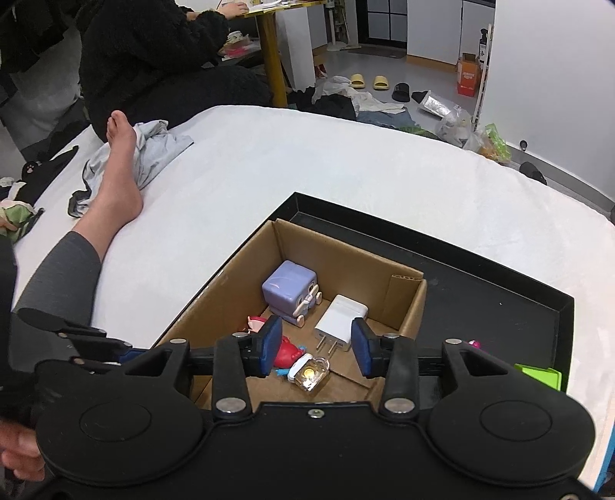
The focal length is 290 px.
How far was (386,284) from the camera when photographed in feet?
0.794

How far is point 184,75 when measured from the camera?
67.0cm

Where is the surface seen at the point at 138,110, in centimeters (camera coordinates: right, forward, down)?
(-53.3, 63.8, -42.7)

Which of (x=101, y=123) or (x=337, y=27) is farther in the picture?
(x=337, y=27)

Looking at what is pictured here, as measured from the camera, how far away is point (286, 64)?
1.494 m

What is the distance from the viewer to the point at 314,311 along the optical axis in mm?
302

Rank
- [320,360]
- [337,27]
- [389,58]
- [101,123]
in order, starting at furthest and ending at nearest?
[337,27] → [389,58] → [101,123] → [320,360]

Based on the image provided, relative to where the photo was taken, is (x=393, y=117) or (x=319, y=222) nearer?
(x=319, y=222)

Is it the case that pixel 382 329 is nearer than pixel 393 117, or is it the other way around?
pixel 382 329

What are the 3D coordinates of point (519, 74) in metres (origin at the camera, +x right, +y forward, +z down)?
(0.889, 0.829, -0.797)

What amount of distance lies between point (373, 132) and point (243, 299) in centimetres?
43.5

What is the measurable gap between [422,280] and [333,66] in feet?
7.977

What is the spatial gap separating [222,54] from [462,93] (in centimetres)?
160.5

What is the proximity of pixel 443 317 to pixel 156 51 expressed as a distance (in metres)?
0.902

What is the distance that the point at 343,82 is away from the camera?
136.1cm

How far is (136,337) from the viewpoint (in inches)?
12.09

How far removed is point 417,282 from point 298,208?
246mm

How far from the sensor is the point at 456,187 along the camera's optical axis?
417 millimetres

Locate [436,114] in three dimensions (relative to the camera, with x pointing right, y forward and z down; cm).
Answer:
(65.3, 134.0, -77.7)

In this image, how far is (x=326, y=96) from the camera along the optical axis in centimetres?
127.7

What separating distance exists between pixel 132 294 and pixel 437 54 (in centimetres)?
265.1

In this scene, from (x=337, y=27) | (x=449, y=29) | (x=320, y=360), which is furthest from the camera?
(x=337, y=27)

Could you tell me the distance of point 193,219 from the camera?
1.434 ft
